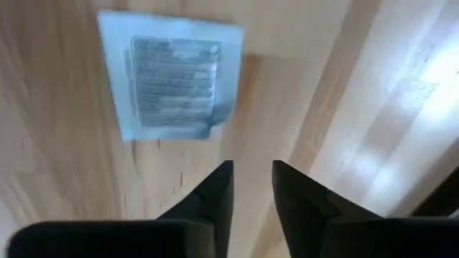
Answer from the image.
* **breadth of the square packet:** 57 mm.
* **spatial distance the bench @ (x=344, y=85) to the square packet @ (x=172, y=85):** 87 mm.
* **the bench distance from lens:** 121 mm.
